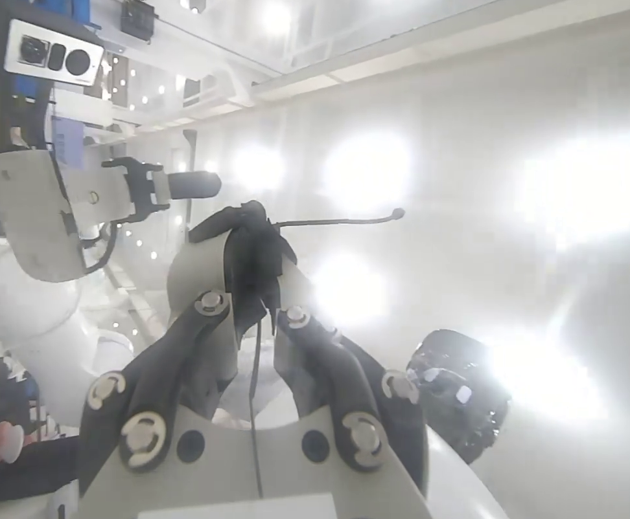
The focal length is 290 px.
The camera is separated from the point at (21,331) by 26 cm.
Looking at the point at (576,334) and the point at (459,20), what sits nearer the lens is the point at (459,20).
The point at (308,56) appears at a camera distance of 450 cm.
